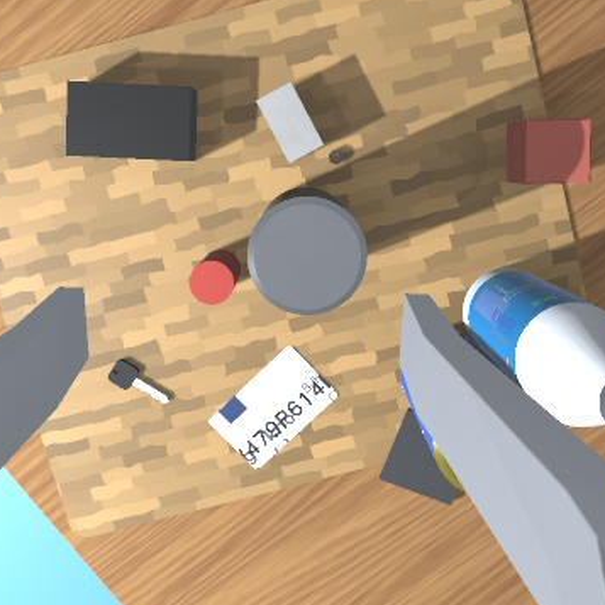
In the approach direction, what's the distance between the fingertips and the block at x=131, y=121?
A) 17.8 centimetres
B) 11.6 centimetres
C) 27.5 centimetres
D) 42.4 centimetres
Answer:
C
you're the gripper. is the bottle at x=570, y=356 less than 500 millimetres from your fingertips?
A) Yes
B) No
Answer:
A
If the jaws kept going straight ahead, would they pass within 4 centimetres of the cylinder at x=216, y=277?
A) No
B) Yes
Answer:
A
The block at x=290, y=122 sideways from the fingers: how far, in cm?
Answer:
right by 1.3 centimetres
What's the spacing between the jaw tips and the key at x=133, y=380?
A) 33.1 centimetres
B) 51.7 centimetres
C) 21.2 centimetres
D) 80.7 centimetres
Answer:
A
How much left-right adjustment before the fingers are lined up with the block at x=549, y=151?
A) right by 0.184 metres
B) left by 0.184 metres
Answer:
A
